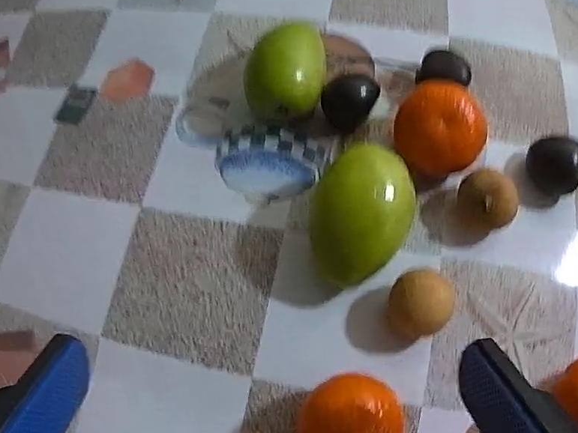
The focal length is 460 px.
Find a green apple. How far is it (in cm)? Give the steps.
Position in the image: (363, 203)
Endpoints: (319, 270), (400, 157)
Span in the image = √((400 − 319)² + (270 − 157)²) = 139 px
True span ≈ 5.2 cm
Distance from the camera = focal length × true span ÷ span in the image = 460 × 5.2 ÷ 139 = 17.2 cm
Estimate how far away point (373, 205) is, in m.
0.159
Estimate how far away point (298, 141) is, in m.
0.210
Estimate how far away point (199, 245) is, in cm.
19.5
